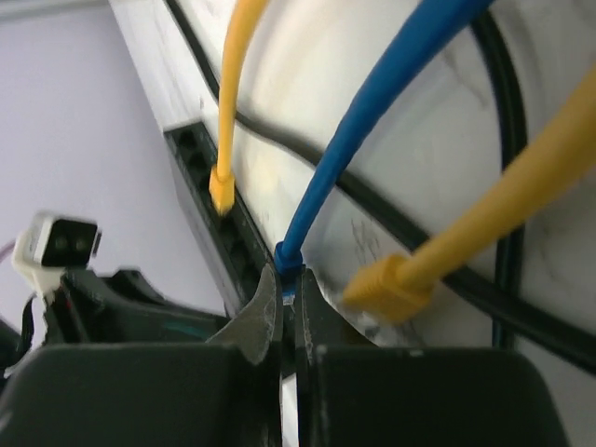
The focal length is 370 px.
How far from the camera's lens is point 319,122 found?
0.324 feet

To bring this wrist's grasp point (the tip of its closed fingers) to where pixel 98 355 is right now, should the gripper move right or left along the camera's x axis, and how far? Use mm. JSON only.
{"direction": "left", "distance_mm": 16}

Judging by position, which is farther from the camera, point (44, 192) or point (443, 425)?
point (44, 192)

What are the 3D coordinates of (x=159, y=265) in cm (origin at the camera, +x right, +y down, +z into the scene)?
(-20.9, 6.4, 55.8)

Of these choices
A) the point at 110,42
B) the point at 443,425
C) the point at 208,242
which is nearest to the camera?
the point at 443,425

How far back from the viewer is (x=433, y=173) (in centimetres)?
6.8

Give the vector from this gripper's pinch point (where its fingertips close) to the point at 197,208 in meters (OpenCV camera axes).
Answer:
(-0.055, -0.030, 0.060)

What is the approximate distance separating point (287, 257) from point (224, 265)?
0.255 ft

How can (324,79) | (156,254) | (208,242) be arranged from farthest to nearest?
(156,254) → (208,242) → (324,79)

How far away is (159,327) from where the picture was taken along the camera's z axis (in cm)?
24.0

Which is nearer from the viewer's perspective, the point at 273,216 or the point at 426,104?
the point at 426,104

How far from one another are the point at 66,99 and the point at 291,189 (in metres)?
0.466

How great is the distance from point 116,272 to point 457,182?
0.989ft

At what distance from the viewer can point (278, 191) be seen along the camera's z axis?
0.150 m

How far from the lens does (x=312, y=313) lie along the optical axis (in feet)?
0.310

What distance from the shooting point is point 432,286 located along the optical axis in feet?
0.231

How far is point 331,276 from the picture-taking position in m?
0.134

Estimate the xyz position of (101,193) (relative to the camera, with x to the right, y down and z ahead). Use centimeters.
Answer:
(-27.2, -4.3, 50.4)

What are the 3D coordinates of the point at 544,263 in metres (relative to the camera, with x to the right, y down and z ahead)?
(0.038, 0.006, 0.055)

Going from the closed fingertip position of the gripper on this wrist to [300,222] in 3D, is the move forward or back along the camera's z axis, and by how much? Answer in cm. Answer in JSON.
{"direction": "back", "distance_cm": 3.6}

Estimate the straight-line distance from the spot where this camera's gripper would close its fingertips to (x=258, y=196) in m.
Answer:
0.050

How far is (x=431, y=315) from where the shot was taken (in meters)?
0.087

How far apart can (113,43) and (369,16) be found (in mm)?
521

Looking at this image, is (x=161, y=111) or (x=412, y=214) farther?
(x=161, y=111)

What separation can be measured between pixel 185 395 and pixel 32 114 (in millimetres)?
554

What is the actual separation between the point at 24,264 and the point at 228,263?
180 millimetres

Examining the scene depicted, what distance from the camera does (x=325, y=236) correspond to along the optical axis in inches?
4.93
